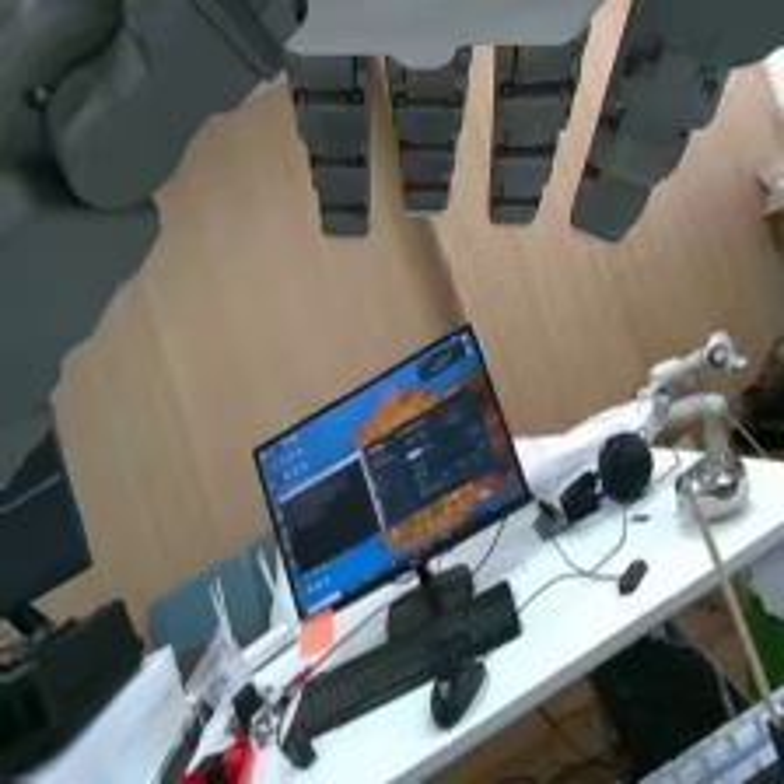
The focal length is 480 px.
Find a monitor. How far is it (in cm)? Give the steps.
Position in the image: (411, 463)
Edges: (278, 538), (498, 414)
Apparent span = √((498 − 278)² + (538 − 414)²) = 253 px
Actual span ≈ 53.4 cm
Distance from the camera = focal length × actual span / apparent span = 480 × 53.4 / 253 = 101.3 cm
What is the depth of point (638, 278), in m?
2.902
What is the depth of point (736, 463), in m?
0.815
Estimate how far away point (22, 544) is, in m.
1.025
